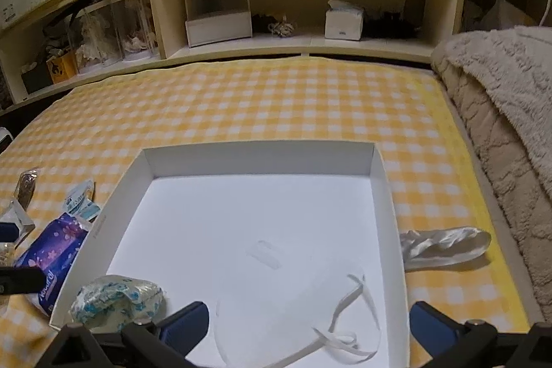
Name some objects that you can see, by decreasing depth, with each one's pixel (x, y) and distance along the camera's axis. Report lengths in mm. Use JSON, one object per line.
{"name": "small white tissue box", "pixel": [340, 24], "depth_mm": 640}
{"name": "blue white plastic packet", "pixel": [79, 203], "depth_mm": 374}
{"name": "crumpled plastic wrapper", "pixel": [421, 250], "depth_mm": 313}
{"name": "blue white plastic packet", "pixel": [54, 251], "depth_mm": 270}
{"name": "crumpled plastic wrapper", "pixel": [108, 303], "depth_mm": 217}

